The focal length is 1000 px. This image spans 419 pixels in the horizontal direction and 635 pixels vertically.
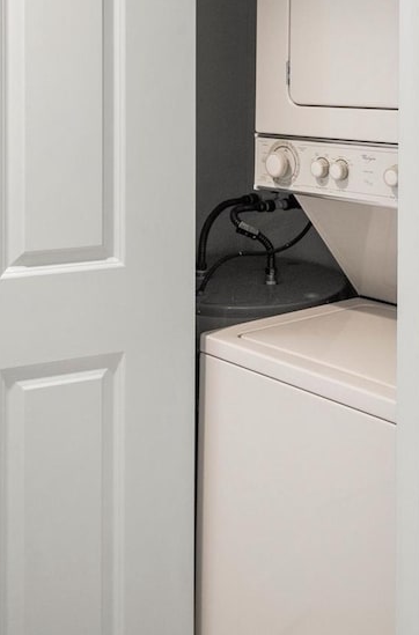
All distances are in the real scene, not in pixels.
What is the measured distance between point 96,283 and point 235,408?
412 mm

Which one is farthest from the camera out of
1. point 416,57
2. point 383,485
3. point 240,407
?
point 240,407

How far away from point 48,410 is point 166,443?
29 centimetres

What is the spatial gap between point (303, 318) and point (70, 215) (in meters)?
0.65

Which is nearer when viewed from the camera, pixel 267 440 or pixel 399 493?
pixel 399 493

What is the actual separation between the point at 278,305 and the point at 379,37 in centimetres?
75

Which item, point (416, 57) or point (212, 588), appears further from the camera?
point (212, 588)

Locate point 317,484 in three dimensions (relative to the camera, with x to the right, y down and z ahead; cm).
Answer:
(21, 33, 199)

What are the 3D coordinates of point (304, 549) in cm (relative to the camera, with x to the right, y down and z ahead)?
(19, 46, 204)

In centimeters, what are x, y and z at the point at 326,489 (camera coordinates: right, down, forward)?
(23, 33, 197)

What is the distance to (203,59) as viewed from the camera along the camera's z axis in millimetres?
2907

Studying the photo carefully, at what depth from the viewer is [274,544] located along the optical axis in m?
2.12

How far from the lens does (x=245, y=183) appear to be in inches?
121

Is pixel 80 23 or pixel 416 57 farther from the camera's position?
pixel 80 23

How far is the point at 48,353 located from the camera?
6.76 feet

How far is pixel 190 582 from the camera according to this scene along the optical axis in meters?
2.34

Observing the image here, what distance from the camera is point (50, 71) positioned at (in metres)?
1.95

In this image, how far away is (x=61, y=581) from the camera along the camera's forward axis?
2.17m

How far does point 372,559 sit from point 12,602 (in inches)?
29.9

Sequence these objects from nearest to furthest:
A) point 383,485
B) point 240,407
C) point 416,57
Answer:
point 416,57, point 383,485, point 240,407

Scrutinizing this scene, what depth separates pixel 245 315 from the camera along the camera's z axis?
236 centimetres

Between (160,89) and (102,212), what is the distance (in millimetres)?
288

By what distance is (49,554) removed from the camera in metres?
2.15
